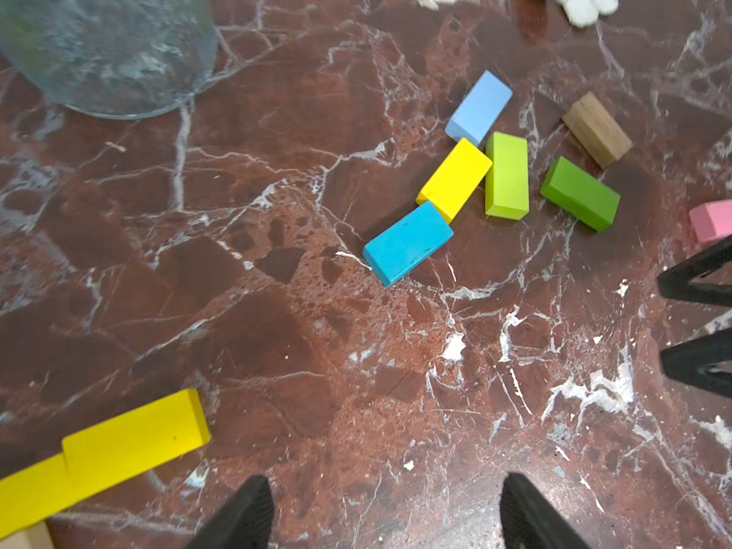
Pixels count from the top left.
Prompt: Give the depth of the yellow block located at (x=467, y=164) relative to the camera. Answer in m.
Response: 0.258 m from the camera.

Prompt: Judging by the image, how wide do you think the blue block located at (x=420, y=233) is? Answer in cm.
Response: Probably around 3.1 cm.

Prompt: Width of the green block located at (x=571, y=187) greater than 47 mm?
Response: no

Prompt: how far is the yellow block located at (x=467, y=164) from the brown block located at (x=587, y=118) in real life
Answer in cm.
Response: Best guess: 13.0 cm.

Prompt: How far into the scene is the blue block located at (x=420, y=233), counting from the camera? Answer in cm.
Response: About 23.7 cm from the camera.

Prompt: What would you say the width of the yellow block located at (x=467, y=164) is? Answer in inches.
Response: Best guess: 1.2 in.

